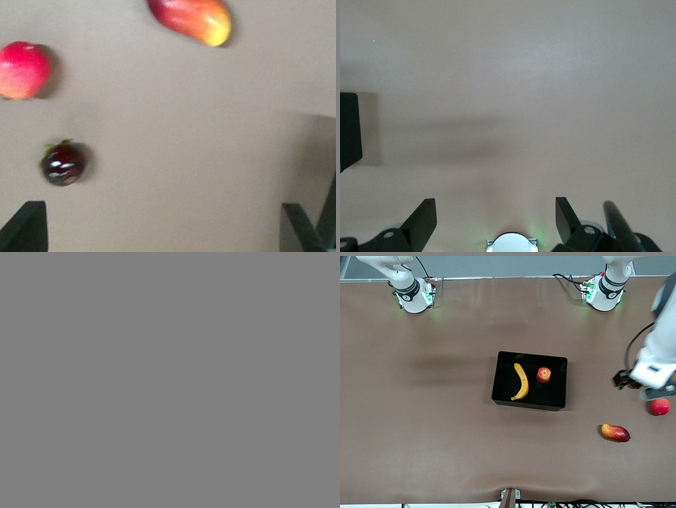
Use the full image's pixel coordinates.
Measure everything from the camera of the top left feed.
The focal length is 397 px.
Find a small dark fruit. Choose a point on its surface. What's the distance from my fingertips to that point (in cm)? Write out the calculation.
Where the fingertips would meet: at (163, 223), depth ~ 16.4 cm
Small dark fruit: at (63, 164), depth ~ 54.0 cm
Ahead = object depth - fingertip depth = 54.0 - 16.4 = 37.6 cm
Right of the fingertips ~ -15.9 cm
Down from the fingertips ~ 6.2 cm
Straight-line distance = sqrt(ahead**2 + right**2 + down**2) = sqrt(37.6**2 + (-15.9)**2 + 6.2**2) = 41.3 cm
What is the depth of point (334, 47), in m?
0.516
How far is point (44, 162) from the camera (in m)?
0.547
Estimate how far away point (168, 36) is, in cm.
54.8
